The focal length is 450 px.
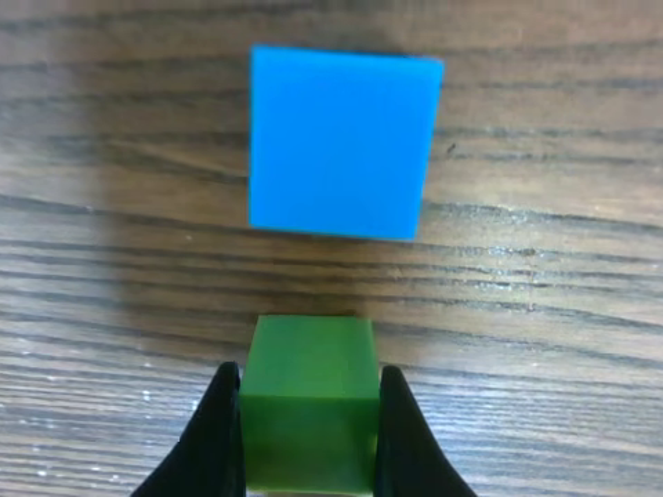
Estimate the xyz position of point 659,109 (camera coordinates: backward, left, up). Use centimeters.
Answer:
(-8.8, -6.2, 2.6)

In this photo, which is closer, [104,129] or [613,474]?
[104,129]

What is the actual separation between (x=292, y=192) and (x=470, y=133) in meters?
0.040

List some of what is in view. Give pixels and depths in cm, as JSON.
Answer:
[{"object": "blue cube", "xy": [344, 141], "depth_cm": 7.1}, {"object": "green cube", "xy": [311, 380], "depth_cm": 8.5}]

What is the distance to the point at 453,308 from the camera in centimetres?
10.6

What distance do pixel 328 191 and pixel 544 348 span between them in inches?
2.80

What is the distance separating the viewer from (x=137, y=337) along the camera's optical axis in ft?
0.360

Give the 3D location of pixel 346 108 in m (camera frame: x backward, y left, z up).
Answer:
(-0.069, -0.002, 0.021)

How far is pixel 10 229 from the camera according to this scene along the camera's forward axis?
0.099 metres

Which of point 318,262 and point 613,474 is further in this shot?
point 613,474

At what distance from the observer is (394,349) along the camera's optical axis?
0.110m

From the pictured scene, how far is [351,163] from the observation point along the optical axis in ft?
0.237

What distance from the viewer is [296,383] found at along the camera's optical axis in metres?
0.084

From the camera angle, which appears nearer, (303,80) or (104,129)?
(303,80)

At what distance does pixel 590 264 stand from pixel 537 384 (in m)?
0.033

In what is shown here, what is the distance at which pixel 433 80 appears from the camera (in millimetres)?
66

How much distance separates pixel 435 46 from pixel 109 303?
3.58 inches

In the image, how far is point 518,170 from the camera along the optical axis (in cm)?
9.3
